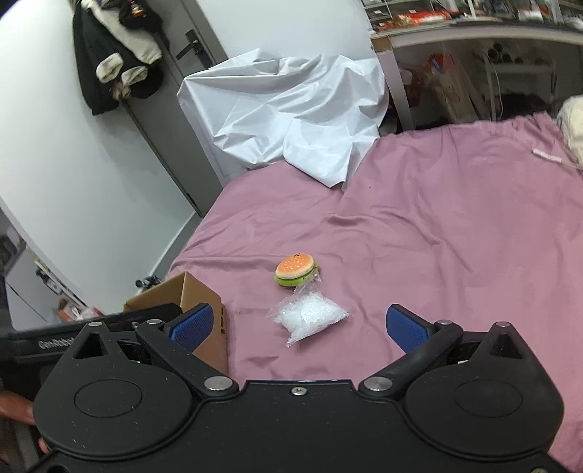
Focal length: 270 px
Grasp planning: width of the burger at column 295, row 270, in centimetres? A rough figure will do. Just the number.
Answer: 6
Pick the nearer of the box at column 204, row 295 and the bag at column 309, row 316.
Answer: bag
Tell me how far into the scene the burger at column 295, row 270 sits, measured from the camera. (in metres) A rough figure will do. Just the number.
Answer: 0.36
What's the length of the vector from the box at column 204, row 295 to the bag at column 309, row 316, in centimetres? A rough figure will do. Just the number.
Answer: 16
